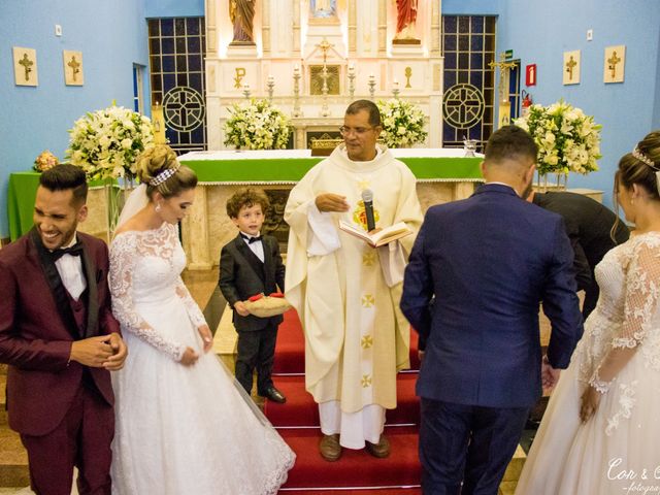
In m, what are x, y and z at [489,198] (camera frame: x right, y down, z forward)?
(0.59, -0.18, 2.48)

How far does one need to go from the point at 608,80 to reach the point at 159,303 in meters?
8.48

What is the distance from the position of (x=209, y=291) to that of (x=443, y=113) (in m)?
8.48

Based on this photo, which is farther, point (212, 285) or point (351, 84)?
point (351, 84)

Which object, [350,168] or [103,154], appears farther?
[103,154]

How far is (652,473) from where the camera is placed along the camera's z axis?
2.68 metres

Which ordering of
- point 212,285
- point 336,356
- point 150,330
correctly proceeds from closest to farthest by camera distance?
point 150,330
point 336,356
point 212,285

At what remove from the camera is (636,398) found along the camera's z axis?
273 cm

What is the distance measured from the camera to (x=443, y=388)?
8.54 feet

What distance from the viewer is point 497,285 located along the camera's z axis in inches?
97.3

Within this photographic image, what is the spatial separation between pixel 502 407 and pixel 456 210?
2.59 ft

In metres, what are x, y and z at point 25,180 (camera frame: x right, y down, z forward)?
(-3.63, -0.79, 7.95)

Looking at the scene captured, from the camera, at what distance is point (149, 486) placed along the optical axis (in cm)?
291

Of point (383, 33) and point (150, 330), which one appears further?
point (383, 33)

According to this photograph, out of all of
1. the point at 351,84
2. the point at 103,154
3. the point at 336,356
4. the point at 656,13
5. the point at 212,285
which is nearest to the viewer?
the point at 336,356

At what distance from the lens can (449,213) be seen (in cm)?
254

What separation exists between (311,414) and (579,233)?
6.20ft

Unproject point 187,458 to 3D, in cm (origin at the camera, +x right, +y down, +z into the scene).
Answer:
(-62, 92, 292)

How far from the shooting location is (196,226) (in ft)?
23.9

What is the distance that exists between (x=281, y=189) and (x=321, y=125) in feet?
14.6

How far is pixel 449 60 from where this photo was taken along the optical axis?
1349 cm

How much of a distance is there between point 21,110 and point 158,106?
332cm

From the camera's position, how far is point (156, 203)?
294 centimetres
